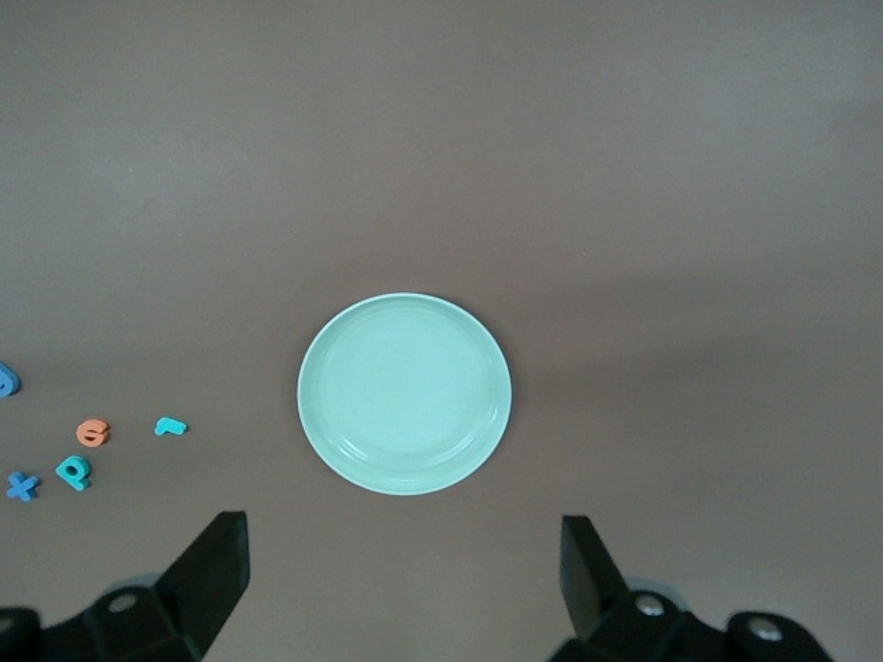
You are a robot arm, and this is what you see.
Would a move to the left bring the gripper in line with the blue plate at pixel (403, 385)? yes
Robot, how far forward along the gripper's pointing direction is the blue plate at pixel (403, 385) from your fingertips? around 35.1cm
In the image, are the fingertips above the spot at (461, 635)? yes
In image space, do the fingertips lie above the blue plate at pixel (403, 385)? no
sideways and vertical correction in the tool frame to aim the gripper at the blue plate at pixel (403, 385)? left by 2.6cm / down by 3.2cm
